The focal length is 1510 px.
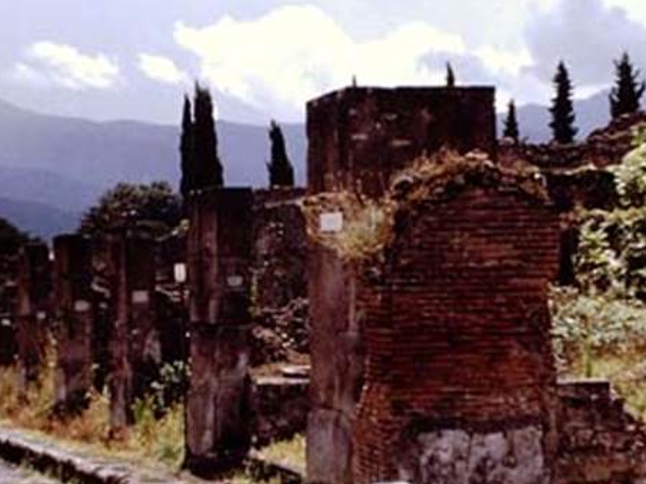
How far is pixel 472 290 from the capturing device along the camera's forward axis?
363 inches

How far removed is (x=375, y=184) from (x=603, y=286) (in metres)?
14.4

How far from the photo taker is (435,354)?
9144 mm

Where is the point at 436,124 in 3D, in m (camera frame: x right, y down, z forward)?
(0.73, -0.75, 9.76)

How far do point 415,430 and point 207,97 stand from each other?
5754cm

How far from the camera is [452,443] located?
29.9 ft

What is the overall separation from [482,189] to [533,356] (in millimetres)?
1074

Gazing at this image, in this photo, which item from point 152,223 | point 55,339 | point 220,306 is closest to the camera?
point 220,306

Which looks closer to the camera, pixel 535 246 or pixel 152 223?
pixel 535 246

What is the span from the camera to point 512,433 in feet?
30.4

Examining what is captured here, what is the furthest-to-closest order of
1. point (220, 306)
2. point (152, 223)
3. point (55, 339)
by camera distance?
point (152, 223) > point (55, 339) > point (220, 306)

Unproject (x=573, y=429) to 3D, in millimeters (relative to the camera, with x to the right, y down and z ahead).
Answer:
(1549, 1158, 9399)

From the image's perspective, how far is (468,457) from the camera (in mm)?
9161

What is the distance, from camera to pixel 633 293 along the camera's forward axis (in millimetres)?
22784

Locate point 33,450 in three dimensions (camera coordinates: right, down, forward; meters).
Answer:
(-3.13, 2.26, 16.23)

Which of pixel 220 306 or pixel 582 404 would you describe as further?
pixel 220 306

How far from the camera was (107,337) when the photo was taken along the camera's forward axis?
2211 centimetres

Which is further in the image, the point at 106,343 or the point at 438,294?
the point at 106,343

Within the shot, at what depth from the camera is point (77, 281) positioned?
21112 millimetres

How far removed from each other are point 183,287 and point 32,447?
21.1 feet

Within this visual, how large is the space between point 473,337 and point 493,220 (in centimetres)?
72

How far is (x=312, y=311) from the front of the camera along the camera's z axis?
10.4 meters

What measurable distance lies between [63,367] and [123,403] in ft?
10.5
